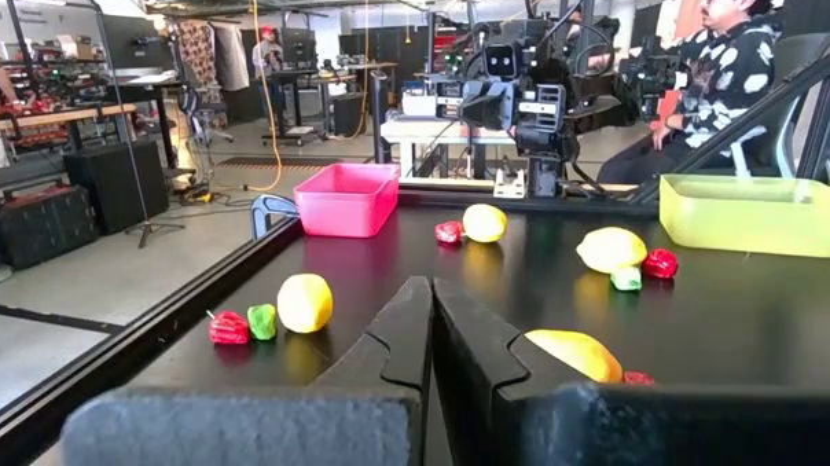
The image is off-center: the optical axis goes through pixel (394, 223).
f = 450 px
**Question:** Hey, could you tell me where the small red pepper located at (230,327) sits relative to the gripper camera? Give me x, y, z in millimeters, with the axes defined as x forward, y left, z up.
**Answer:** [402, 148, -96]

